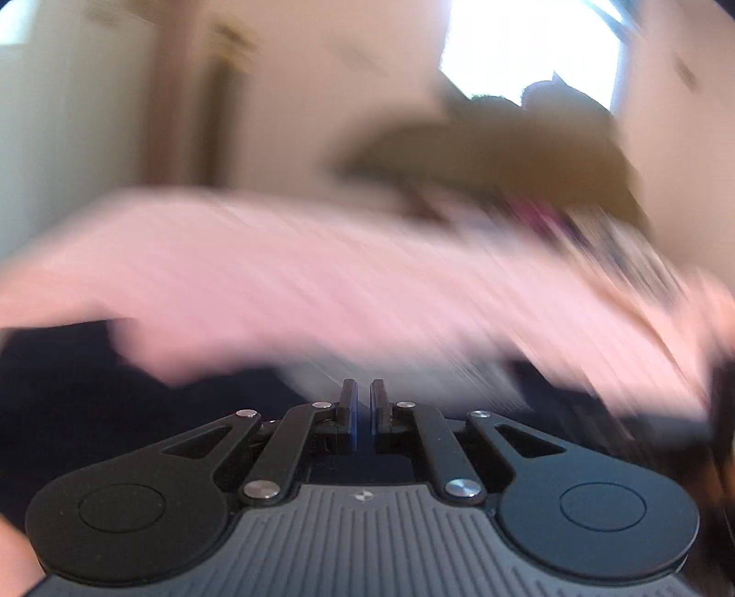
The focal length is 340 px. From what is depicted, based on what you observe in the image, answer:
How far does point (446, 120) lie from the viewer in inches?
51.55

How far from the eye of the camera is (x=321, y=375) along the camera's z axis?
0.839 feet

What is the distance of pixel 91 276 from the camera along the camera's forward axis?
11.24 inches

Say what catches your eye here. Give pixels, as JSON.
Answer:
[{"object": "bright window", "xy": [528, 41]}]

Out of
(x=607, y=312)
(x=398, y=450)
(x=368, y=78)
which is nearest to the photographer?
(x=398, y=450)

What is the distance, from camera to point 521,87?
50.54 inches

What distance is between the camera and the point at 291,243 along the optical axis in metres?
0.47

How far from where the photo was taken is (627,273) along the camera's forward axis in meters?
1.03

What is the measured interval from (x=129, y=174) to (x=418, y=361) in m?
1.34

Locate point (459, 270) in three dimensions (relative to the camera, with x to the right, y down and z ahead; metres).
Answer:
(0.145, -0.053, 0.510)

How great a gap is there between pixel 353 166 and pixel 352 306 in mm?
1165

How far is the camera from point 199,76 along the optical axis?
42.13 inches

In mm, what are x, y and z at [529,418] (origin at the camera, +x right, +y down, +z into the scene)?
(138, 94, 254)

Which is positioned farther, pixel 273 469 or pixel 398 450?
pixel 398 450

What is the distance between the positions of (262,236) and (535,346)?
15.04 inches

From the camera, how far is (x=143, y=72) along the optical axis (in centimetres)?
88.9

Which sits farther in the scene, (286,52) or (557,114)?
(557,114)

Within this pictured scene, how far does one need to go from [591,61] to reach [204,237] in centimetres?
209.7
